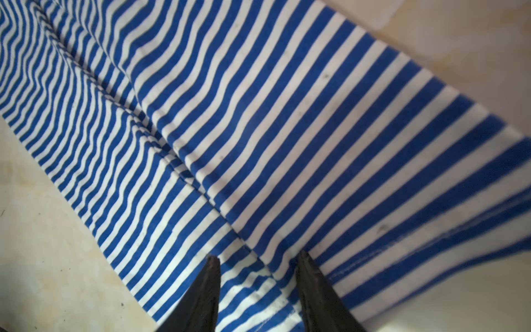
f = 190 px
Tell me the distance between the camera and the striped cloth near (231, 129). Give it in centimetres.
Estimated at 10.4 cm.

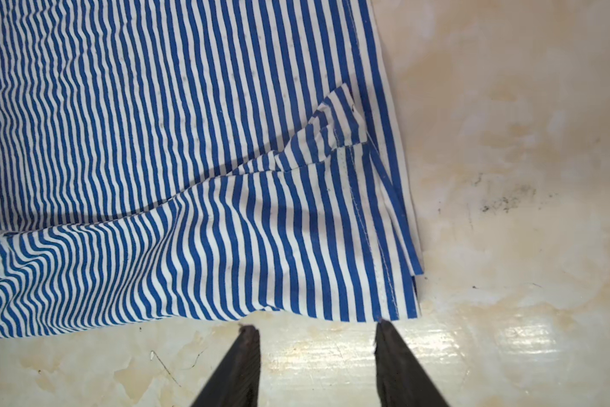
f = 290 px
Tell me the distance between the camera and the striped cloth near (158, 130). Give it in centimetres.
Estimated at 21.7 cm.

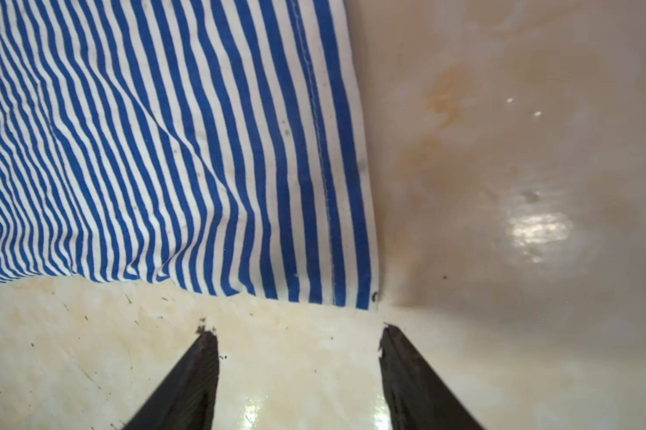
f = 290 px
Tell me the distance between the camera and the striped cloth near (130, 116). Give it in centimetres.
Estimated at 12.9 cm.

